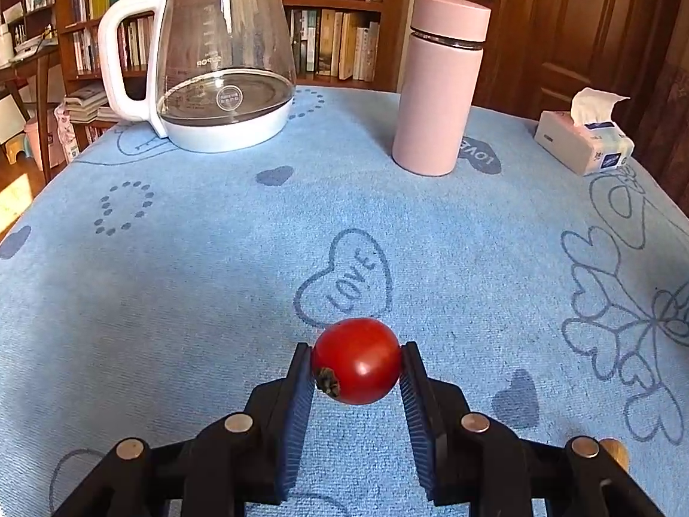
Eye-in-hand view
Input: In a horizontally flipped, selfie-style version of this photo, is the tissue box at 587,149 on the left or right?
Output: Left
Input: Right or left: which direction should I push the tissue box at 587,149 to widen its gap from the photo's centre line?
Output: Right
Input: Would recording the width of the tissue box at 587,149 in place of the width of the red tomato at 354,362 overestimate or underestimate the true width of the red tomato at 354,362?
Output: Overestimate
Input: For a close-range photo scan at the same distance, which of the red tomato at 354,362 or the tissue box at 587,149 would take fewer shots to cover completely?
Output: The red tomato
